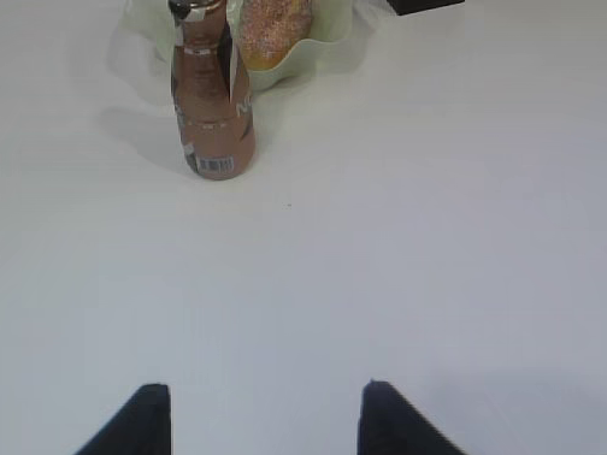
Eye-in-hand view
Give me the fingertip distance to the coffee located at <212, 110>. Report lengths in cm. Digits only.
32.6

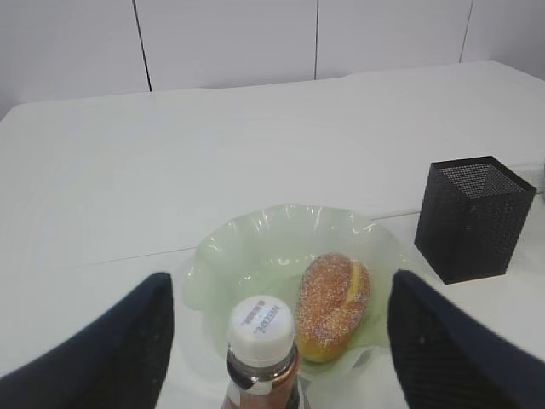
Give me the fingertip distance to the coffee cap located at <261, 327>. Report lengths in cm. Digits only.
8.3

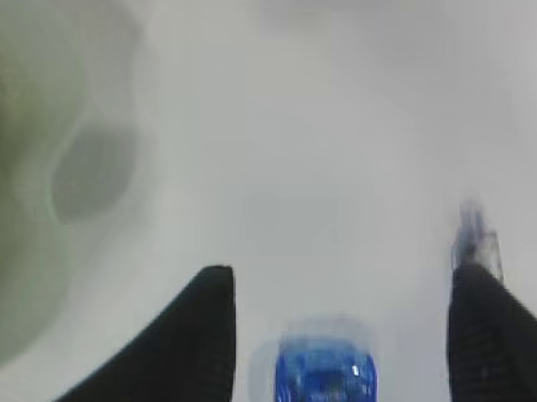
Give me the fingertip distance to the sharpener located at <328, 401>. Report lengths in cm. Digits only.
12.1

